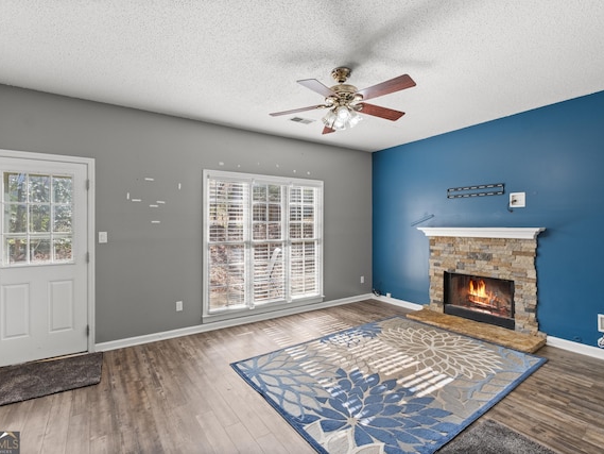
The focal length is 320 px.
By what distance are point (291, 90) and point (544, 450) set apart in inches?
140

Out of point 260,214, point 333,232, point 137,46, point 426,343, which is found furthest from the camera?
point 333,232

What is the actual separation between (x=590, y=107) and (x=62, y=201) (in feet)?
19.3

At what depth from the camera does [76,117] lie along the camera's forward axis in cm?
342

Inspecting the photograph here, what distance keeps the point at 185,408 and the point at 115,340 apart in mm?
1696

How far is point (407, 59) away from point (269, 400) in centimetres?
310

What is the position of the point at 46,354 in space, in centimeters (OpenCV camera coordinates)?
(-272, 135, 326)

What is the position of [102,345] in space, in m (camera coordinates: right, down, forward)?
(-2.28, 1.34, 3.53)

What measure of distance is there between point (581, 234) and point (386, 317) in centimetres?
258

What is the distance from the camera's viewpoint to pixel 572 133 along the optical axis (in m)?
3.74

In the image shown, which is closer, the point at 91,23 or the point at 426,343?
the point at 91,23

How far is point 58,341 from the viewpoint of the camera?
3.32 m

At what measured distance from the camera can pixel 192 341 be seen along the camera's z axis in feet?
12.7

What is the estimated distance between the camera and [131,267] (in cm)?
372

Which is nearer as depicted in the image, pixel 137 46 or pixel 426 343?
pixel 137 46

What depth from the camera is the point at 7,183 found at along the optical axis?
309cm

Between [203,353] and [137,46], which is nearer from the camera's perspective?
[137,46]

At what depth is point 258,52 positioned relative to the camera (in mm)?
2601

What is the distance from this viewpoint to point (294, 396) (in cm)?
267

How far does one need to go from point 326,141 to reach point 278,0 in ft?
11.3

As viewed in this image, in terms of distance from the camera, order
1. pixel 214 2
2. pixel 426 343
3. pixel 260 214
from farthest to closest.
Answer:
pixel 260 214, pixel 426 343, pixel 214 2

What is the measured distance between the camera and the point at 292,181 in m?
5.10

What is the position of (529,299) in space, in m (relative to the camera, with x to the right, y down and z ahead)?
(2.84, 0.90, 4.05)
